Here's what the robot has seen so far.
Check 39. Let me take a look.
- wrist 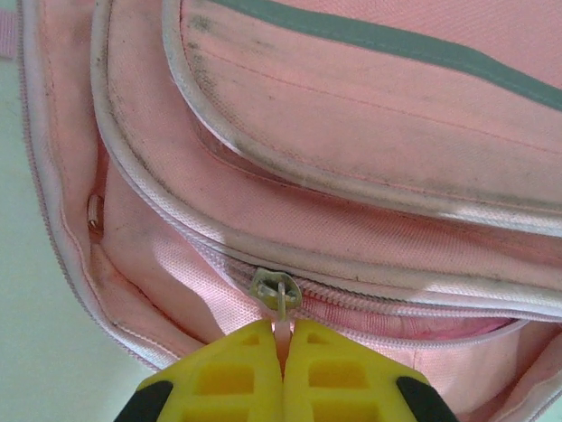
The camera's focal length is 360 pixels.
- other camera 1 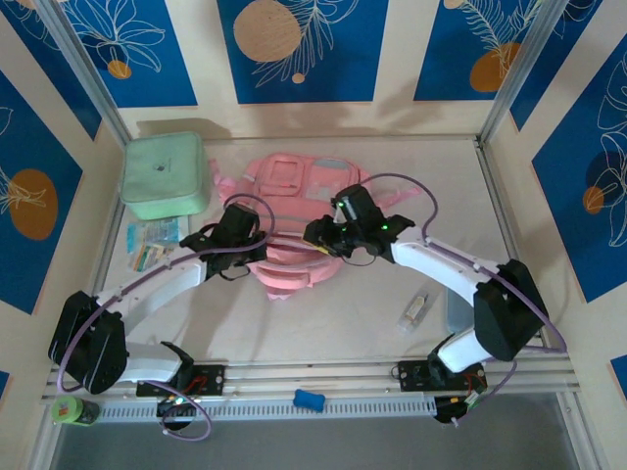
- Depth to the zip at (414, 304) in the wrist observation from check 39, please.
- The estimated depth of the zip at (414, 304) in the wrist observation from check 39 from the camera is 9.7 cm.
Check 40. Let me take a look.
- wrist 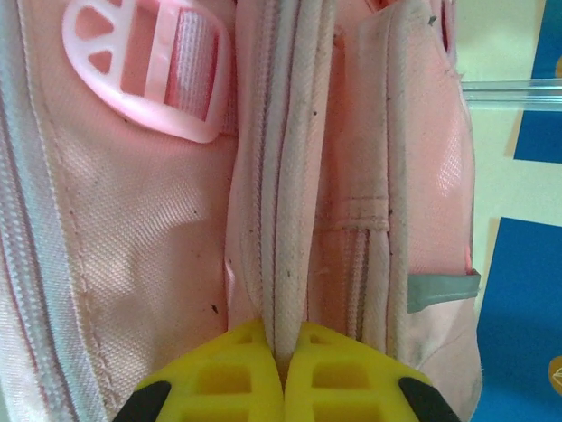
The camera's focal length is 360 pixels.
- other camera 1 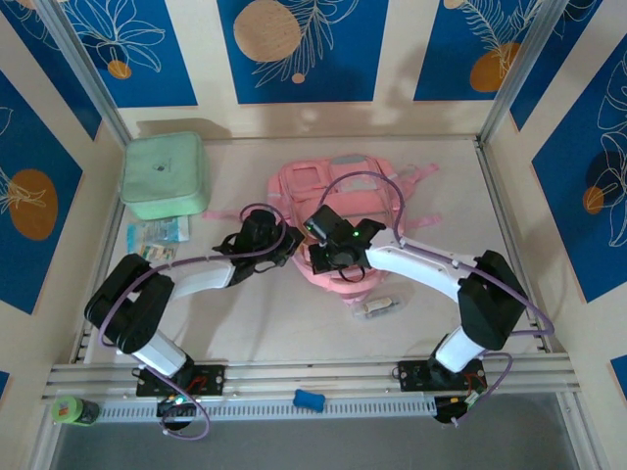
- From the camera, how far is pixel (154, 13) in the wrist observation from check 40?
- The camera's distance to pixel (154, 13) in the wrist observation from check 40 comes out to 8.2 cm.
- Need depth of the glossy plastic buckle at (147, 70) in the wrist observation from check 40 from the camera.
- The depth at the glossy plastic buckle at (147, 70) in the wrist observation from check 40 is 8.1 cm.
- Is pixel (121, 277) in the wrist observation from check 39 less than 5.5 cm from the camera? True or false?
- false
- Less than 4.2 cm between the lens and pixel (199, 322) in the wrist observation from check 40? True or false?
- false
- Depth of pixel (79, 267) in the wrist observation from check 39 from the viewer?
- Along the camera's viewing axis, pixel (79, 267) in the wrist observation from check 39 is 11.6 cm out.
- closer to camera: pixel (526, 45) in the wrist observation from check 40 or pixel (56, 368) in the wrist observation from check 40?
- Between pixel (56, 368) in the wrist observation from check 40 and pixel (526, 45) in the wrist observation from check 40, the nearer to the camera turns out to be pixel (56, 368) in the wrist observation from check 40.
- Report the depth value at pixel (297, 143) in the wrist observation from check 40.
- The range from the camera to pixel (297, 143) in the wrist observation from check 40 is 7.5 cm.
